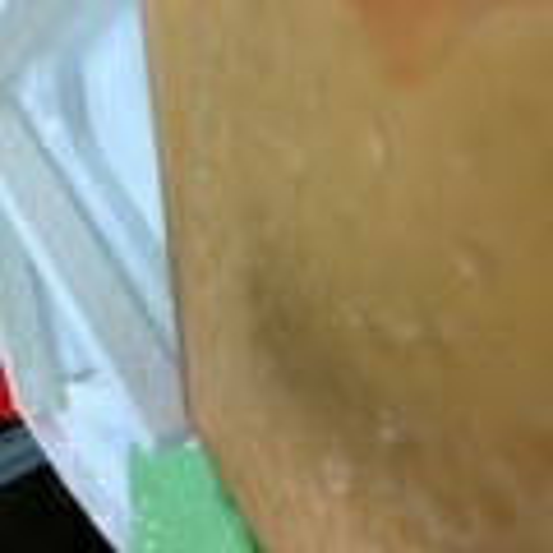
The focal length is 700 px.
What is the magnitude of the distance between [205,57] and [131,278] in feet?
0.21

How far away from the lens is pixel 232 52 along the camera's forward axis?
0.07 metres

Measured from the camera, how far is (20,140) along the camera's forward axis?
14.0 centimetres

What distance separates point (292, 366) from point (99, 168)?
0.08 metres

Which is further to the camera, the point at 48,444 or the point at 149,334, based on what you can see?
the point at 48,444

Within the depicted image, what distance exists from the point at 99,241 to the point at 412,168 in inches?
3.82

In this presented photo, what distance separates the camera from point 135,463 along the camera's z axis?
0.581 ft

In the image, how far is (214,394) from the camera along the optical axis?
0.324ft

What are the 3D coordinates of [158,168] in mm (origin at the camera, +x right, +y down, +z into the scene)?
(-19, -18, 96)

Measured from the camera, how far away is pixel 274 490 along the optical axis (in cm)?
8.5

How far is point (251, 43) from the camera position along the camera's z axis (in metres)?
0.06

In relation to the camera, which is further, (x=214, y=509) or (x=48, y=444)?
(x=48, y=444)

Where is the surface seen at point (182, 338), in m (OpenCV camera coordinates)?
(-0.018, 0.006, 0.107)

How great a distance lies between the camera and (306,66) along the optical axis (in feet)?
0.18

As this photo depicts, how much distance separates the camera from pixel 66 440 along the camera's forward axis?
22.9 cm

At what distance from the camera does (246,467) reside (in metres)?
0.09

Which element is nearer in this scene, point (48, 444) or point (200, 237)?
point (200, 237)

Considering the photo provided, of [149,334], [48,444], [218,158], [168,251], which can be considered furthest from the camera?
[48,444]

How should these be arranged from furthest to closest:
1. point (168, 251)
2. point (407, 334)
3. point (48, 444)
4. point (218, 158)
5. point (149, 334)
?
point (48, 444) → point (149, 334) → point (168, 251) → point (218, 158) → point (407, 334)

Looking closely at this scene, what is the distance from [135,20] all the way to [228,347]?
60 millimetres

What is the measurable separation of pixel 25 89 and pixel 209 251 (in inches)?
3.34

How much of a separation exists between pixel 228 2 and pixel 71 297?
75mm

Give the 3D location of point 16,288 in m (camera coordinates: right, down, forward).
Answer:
(-0.069, -0.003, 0.173)
